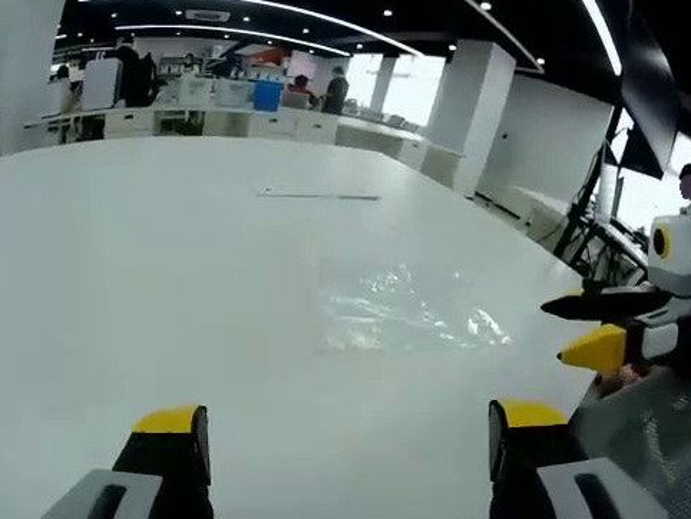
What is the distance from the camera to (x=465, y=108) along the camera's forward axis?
3715 mm

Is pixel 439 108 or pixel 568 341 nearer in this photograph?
pixel 568 341

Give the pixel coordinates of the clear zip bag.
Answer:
[403, 307]

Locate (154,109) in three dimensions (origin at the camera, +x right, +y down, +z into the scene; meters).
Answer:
(-1.304, -1.035, 1.585)

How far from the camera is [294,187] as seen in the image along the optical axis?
0.635 metres

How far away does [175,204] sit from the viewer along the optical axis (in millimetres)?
449

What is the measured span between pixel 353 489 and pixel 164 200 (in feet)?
1.656

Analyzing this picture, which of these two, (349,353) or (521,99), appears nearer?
(349,353)

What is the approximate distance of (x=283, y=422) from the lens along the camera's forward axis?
19.4cm

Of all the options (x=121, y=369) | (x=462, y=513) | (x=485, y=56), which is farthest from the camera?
(x=485, y=56)

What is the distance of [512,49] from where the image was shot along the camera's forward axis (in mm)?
3264

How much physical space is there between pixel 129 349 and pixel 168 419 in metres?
0.174

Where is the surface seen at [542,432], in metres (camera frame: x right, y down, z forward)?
(0.066, 0.057, 0.073)

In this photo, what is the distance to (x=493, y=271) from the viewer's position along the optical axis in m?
0.514

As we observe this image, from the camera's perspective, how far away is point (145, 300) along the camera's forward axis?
255mm

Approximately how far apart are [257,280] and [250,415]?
16.8 centimetres

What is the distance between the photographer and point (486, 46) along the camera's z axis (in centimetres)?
323.6

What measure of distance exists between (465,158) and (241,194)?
150.95 inches
